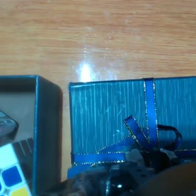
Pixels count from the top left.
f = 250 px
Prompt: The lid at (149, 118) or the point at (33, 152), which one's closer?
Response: That's the point at (33, 152).

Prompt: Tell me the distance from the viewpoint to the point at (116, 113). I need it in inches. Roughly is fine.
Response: Around 9in.

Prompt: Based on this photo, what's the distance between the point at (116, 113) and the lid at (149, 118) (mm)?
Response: Roughly 32mm in a straight line.

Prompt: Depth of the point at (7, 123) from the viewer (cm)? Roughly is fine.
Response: Maybe 26cm.

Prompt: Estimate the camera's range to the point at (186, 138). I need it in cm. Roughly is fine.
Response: Roughly 23cm from the viewpoint.

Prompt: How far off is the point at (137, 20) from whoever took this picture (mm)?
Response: 278mm, roughly.

